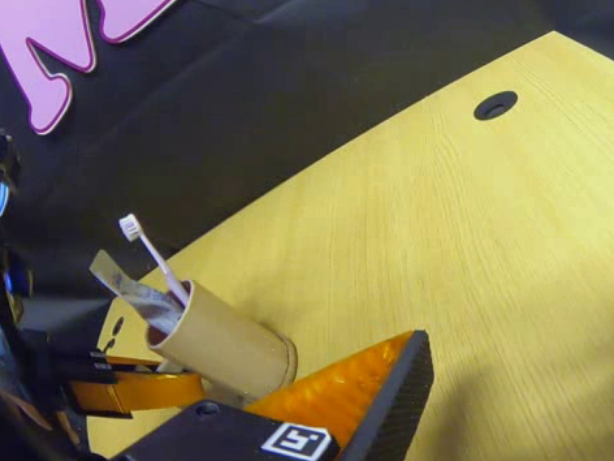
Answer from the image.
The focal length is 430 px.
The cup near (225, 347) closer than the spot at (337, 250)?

Yep

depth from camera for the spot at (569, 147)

It's 27 cm away.

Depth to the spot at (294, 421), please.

I'd say 11 cm.

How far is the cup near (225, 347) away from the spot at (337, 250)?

About 15 cm, straight-line.

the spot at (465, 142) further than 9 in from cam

Yep

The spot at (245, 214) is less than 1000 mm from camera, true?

Yep

